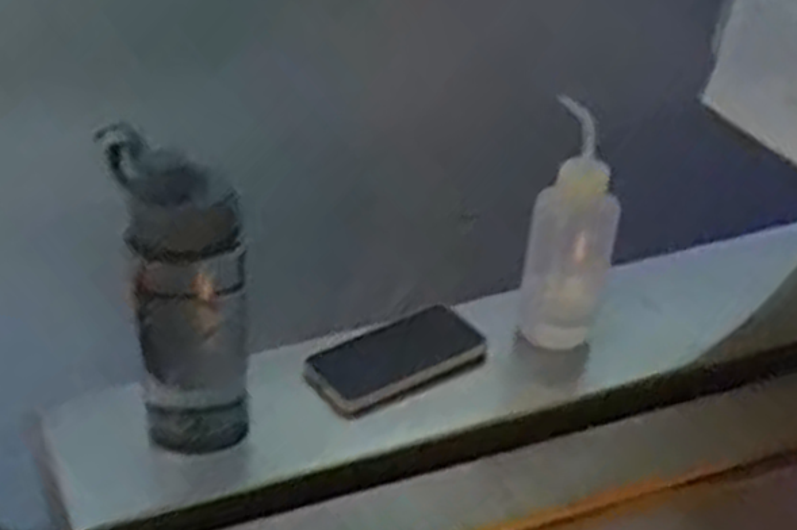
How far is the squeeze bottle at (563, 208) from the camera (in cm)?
89.1
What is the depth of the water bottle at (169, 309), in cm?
82.8
